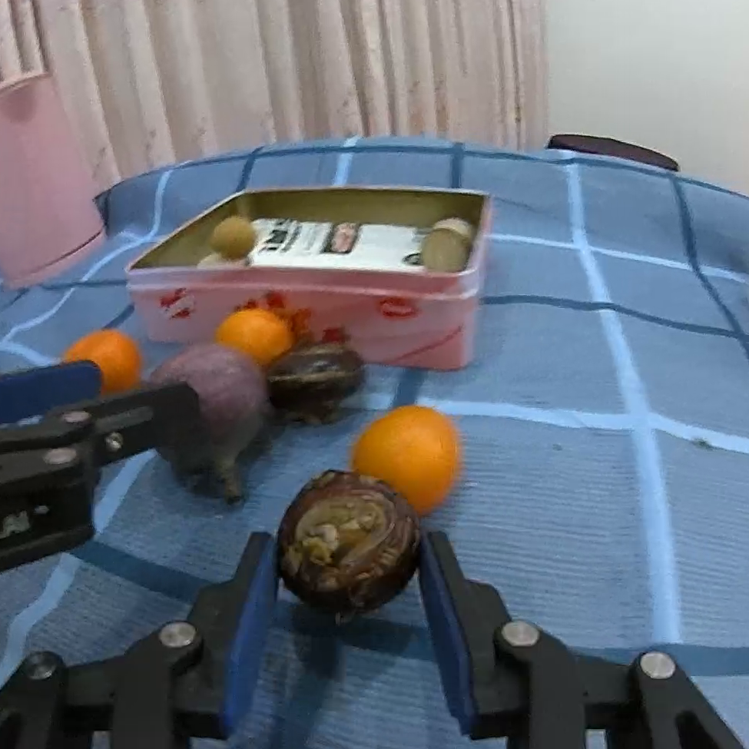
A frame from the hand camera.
Distance, the orange at <412, 447> to the dark brown round fruit at <348, 534> (centimetres)? Just the number. 4.6
How wide must the gripper open to fit around the dark brown round fruit at <348, 534> (centimetres)? Just the number. 3.4
Determine whether the dark brown round fruit at <348, 534> or the orange at <412, 447> is closer to the camera. dark brown round fruit
